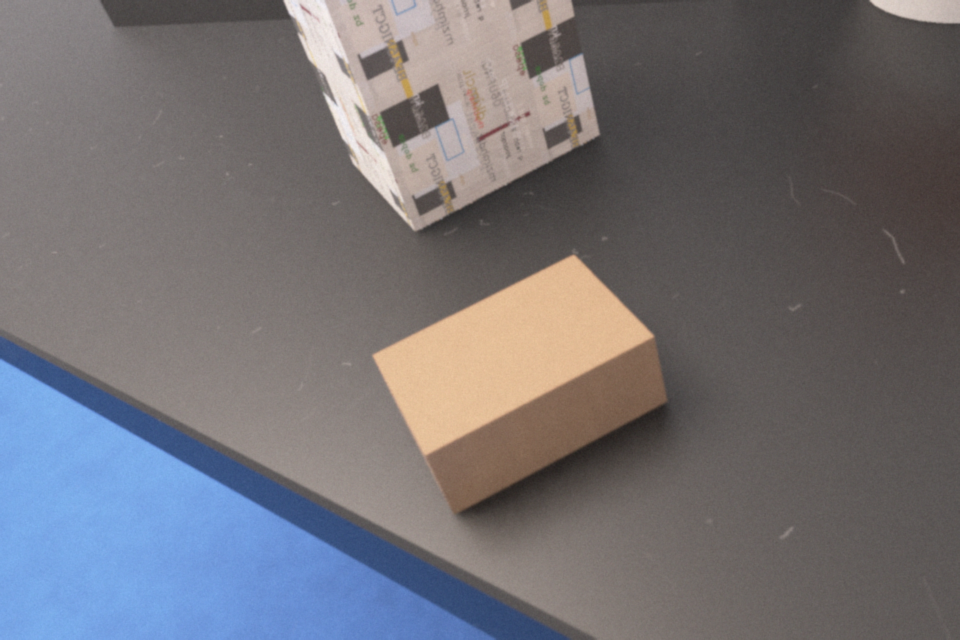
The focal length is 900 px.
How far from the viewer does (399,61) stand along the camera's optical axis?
28.6cm

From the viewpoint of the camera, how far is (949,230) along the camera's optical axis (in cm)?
25.0

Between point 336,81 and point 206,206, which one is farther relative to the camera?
point 206,206

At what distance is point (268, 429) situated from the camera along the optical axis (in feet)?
0.870

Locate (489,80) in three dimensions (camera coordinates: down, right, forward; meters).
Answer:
(-0.081, 0.003, 0.304)

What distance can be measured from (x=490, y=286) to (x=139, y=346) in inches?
5.06

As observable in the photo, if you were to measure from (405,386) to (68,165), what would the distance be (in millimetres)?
311

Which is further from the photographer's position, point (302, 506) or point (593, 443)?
point (302, 506)

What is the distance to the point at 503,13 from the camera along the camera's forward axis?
0.294 metres

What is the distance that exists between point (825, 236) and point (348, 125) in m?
0.175

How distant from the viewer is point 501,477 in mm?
223

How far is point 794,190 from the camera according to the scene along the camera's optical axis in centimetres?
28.1

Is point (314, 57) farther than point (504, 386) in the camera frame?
Yes

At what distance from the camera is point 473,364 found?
8.93 inches

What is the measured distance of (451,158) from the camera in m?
0.313

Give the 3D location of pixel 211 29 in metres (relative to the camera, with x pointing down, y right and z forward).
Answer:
(-0.179, -0.165, 0.551)

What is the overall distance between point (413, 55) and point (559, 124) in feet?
0.212
